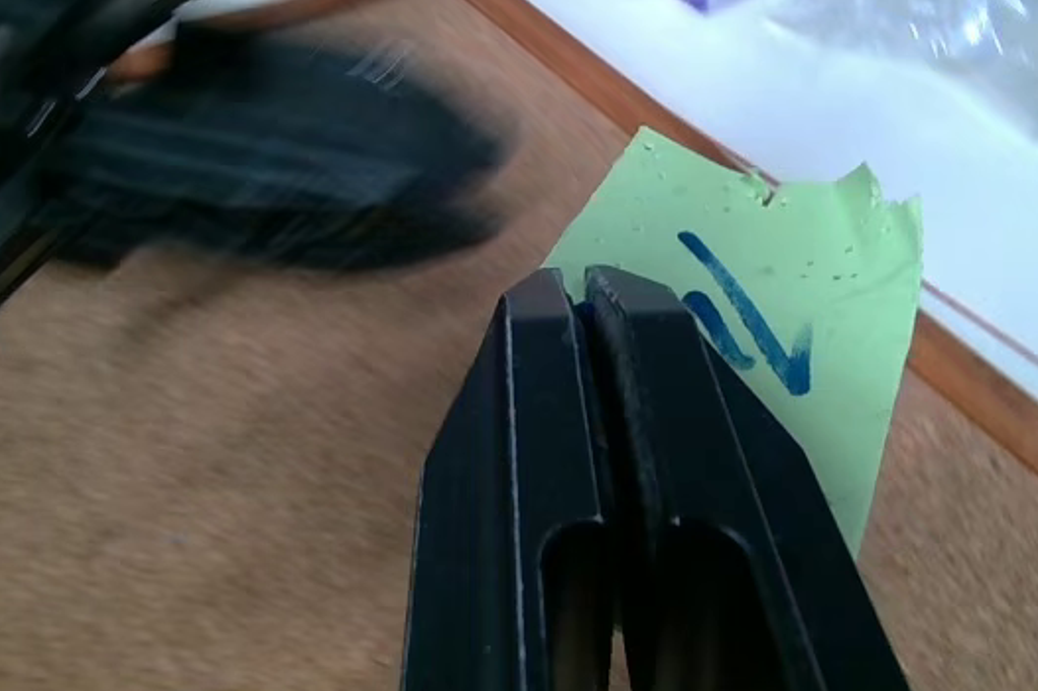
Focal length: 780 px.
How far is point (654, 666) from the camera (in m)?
0.064
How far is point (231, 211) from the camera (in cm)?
11.9
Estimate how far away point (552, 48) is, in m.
0.292
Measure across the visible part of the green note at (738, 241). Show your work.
Physical span ≈ 5.9 cm
Endpoints: (633, 144), (897, 387)
Span in the image = √((897 − 633)² + (387 − 144)²) = 359 px
